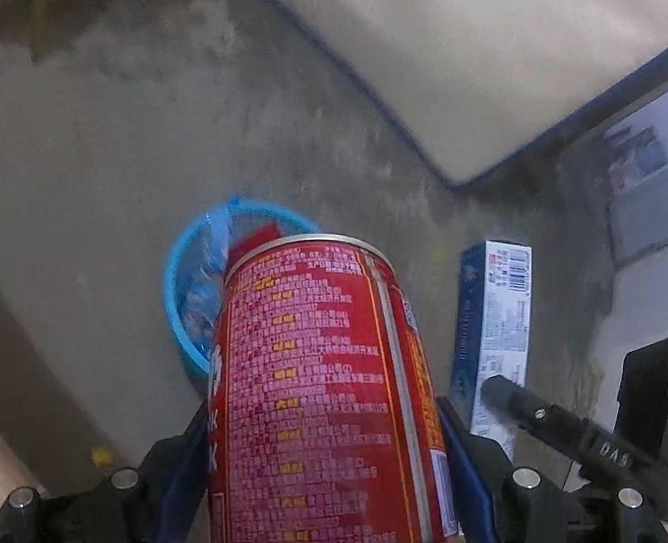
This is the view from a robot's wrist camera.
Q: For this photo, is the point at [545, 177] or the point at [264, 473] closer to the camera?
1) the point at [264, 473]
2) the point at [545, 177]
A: 1
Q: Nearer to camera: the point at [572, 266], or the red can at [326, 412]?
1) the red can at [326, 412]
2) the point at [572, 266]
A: 1
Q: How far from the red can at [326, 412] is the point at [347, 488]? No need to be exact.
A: 17 millimeters
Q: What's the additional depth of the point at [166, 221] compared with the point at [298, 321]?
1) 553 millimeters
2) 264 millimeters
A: 1
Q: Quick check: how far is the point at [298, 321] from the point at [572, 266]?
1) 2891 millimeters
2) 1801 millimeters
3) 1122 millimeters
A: 2
